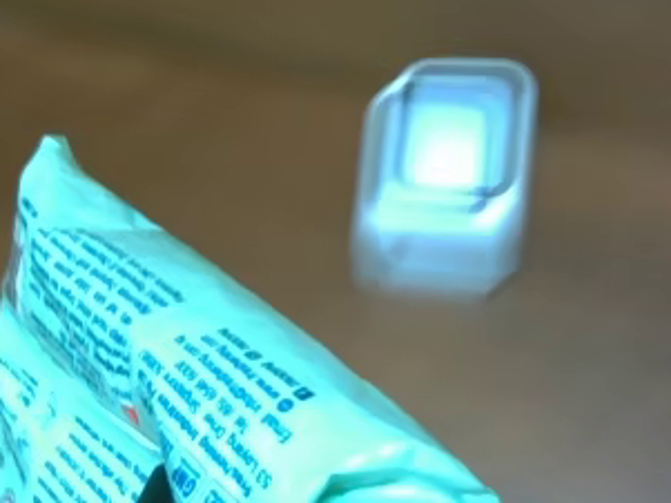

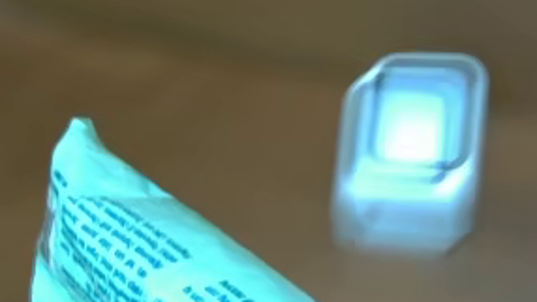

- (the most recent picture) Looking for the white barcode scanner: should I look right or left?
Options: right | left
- right
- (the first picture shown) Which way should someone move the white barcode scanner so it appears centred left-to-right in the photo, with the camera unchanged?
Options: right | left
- left
